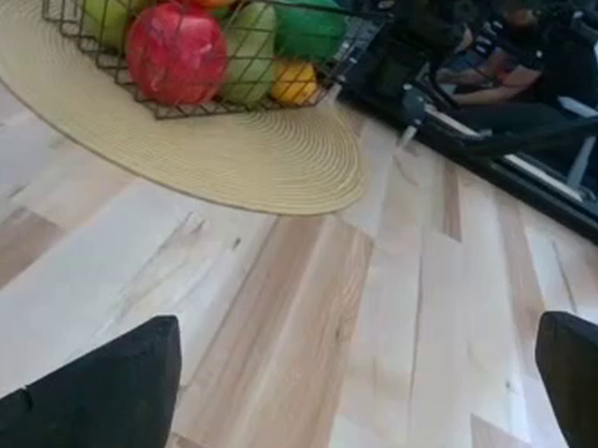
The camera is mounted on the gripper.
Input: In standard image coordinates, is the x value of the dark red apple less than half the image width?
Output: Yes.
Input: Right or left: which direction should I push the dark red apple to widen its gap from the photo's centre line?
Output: Left.
